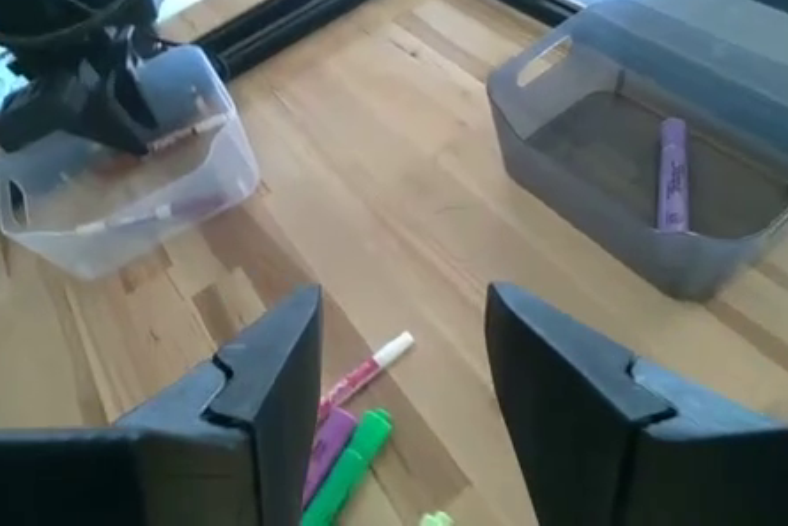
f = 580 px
From the hand's current position, the green marker at (349, 454) is to the left.
The sideways and vertical offset from the gripper's axis to the pink marker at (363, 376) is 0.6 cm left and 17.4 cm down.
The grey bin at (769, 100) is positioned to the gripper's right.
